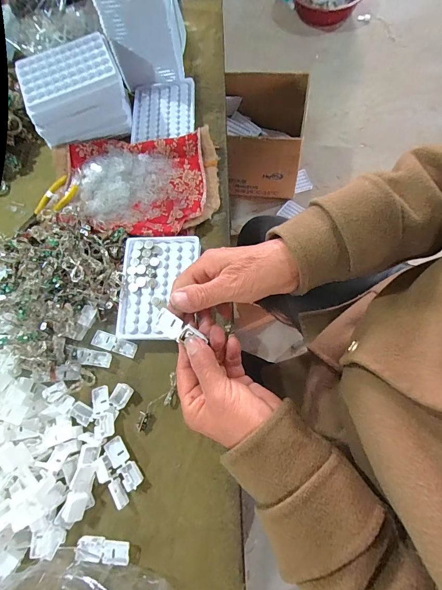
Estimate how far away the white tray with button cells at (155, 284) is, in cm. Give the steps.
Edge pixels: (158, 237), (158, 340)
Actual span ~ 12.6 cm
Apparent span = 340 - 237 = 103 px
Focal length ~ 310 px
Depth = focal length * actual span / apparent span = 310 * 12.6 / 103 = 37.9 cm
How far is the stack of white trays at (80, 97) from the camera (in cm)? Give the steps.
Edge pixels: (81, 37), (117, 137)
Actual span ~ 14.9 cm
Apparent span = sqrt((117 - 81)**2 + (137 - 37)**2) = 106 px
Depth = focal length * actual span / apparent span = 310 * 14.9 / 106 = 43.6 cm
